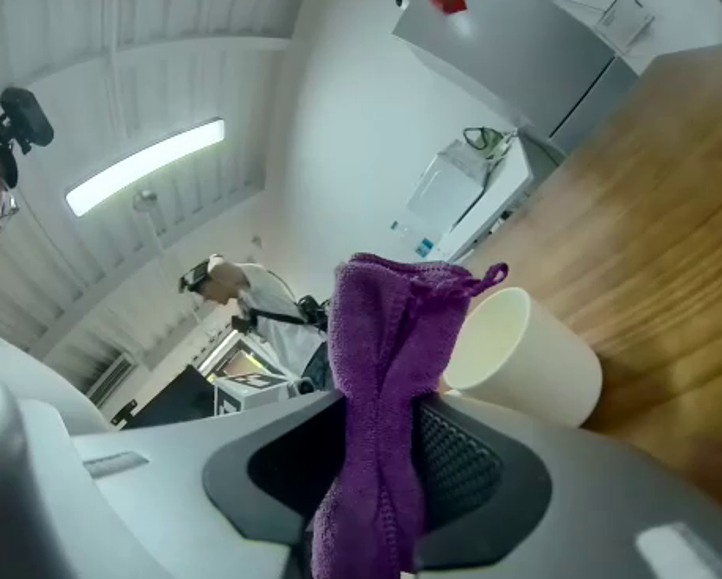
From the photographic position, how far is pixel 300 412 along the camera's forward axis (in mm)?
79

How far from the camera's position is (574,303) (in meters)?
0.192

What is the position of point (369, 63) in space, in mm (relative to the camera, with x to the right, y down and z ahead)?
(29, -1726, 1394)

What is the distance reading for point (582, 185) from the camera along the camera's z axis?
10.67 inches

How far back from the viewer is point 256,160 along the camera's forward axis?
2.653 metres

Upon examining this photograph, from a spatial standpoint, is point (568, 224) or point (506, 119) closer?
point (568, 224)

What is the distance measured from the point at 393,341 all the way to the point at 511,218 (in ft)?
1.859

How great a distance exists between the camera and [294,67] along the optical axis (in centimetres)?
167.6

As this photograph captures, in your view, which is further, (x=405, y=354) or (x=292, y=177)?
(x=292, y=177)

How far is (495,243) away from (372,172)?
1803 mm

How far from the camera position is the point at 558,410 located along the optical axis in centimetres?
12.0

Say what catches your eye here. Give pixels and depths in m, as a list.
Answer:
- cloth (379, 354): 0.098 m
- mug (521, 354): 0.122 m

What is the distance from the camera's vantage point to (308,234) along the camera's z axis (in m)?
3.033

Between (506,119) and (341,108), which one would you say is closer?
(506,119)

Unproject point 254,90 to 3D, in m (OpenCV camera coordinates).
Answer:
(-1.090, -1.921, 1.823)

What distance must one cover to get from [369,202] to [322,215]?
694mm

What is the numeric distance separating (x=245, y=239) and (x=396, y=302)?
409.6 cm

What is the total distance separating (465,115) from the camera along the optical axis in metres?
1.324
